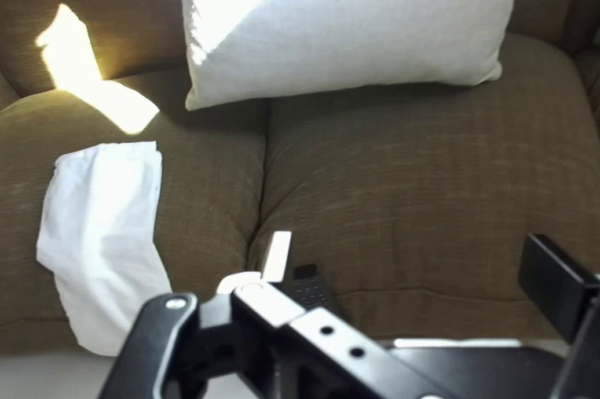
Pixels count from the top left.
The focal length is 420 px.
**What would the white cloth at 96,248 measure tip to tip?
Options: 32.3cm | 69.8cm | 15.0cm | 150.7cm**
32.3cm

